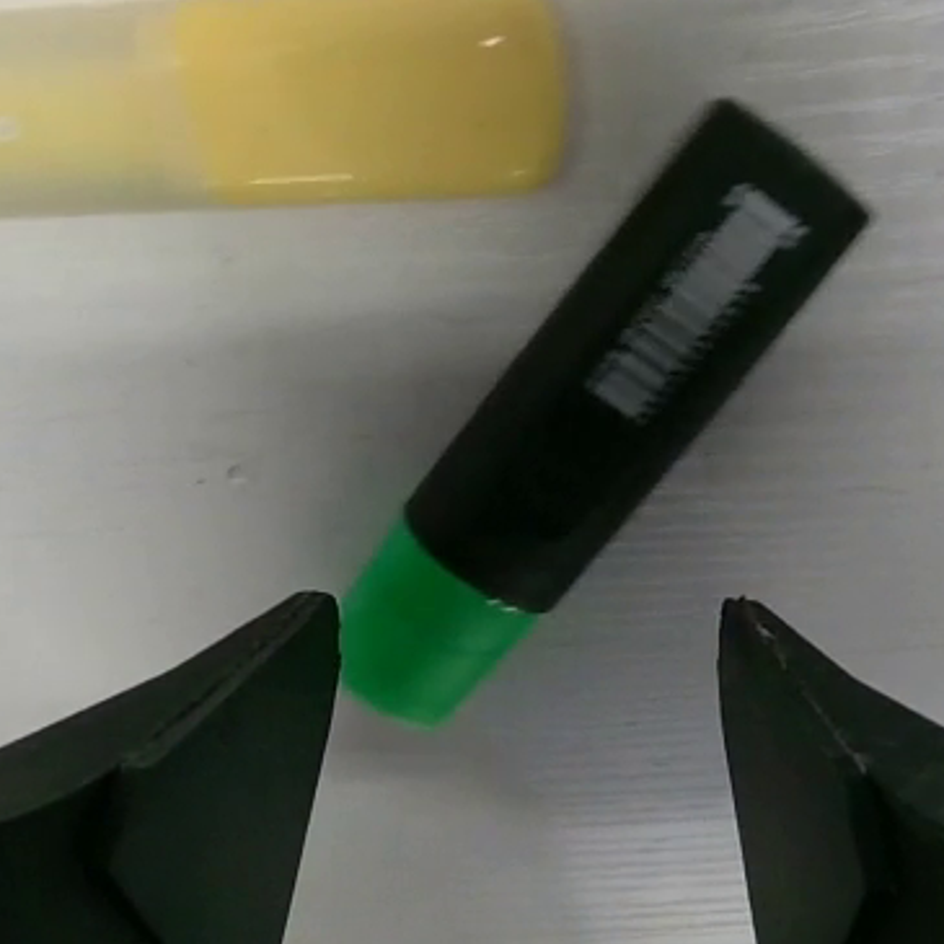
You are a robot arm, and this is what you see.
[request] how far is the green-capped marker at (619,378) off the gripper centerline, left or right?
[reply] Seen from the wrist camera, the green-capped marker at (619,378) is offset from the fingertips by 0.5in right.
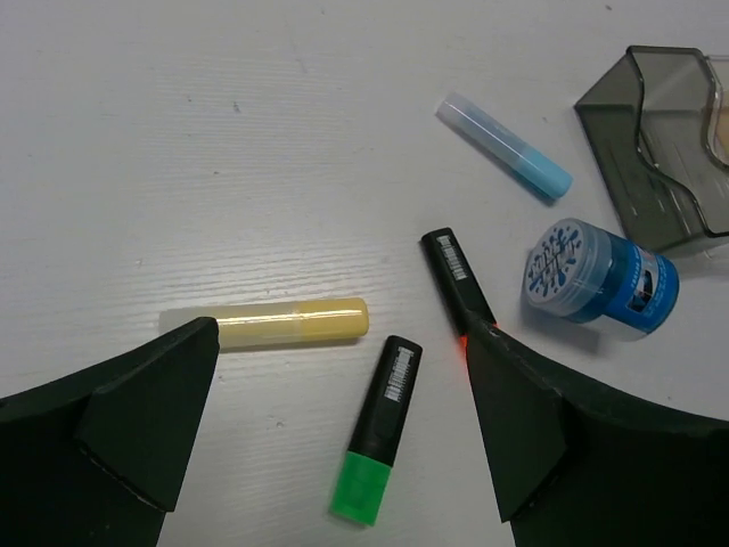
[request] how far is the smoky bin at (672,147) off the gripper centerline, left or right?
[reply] Seen from the wrist camera, the smoky bin at (672,147) is offset from the fingertips by 11.8in right.
